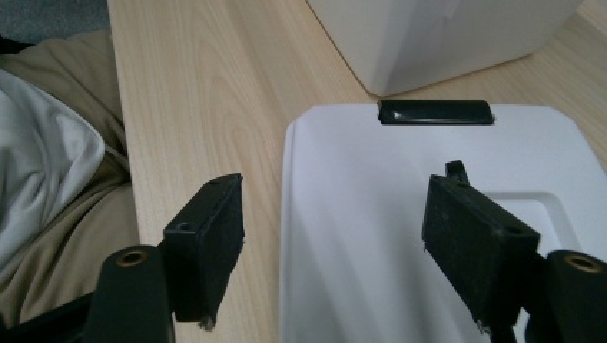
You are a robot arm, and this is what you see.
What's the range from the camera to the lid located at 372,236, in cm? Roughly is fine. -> Looking through the camera, the lid located at 372,236 is about 15cm away.
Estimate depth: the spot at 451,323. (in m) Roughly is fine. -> The camera is separated from the spot at 451,323 by 0.14m.
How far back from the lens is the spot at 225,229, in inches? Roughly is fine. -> The estimated depth of the spot at 225,229 from the camera is 3in.
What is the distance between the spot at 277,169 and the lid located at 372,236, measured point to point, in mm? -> From the spot at 277,169 to the lid located at 372,236 it is 76mm.
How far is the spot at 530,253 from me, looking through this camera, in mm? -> The camera sees the spot at 530,253 at a depth of 67mm.
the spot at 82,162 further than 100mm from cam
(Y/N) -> Y
